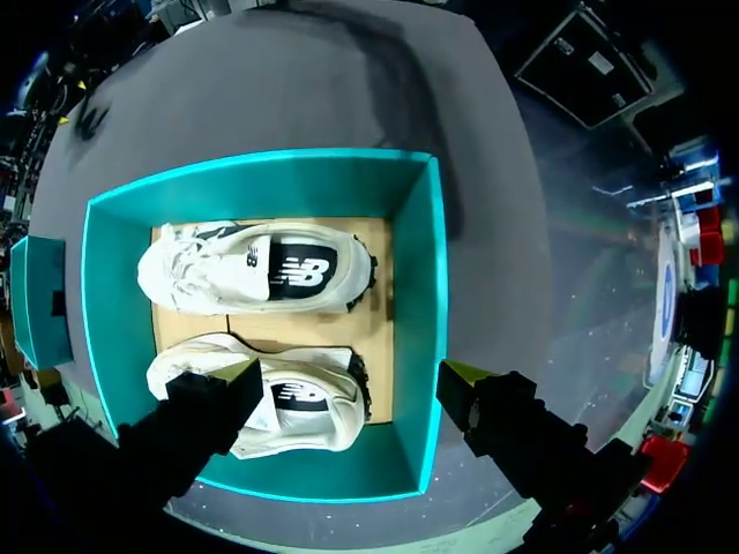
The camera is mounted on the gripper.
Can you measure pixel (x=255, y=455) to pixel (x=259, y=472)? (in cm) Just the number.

2.1

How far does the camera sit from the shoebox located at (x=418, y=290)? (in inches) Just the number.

8.0

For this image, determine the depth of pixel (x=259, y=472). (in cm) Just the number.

17.8

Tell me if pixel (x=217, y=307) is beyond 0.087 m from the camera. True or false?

True.

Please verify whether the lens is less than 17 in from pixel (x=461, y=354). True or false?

True.

